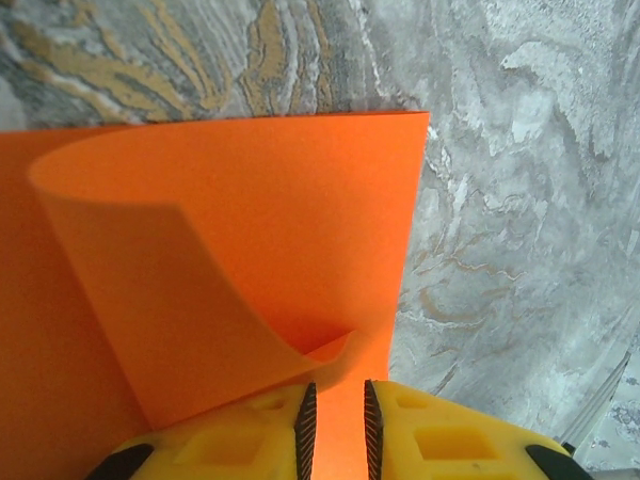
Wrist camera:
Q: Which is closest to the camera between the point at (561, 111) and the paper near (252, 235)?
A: the paper near (252, 235)
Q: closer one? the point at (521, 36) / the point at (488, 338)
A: the point at (521, 36)
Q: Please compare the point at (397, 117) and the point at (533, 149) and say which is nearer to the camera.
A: the point at (397, 117)
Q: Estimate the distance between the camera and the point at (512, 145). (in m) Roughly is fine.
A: 0.12 m
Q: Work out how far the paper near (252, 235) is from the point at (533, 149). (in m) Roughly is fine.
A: 0.10 m
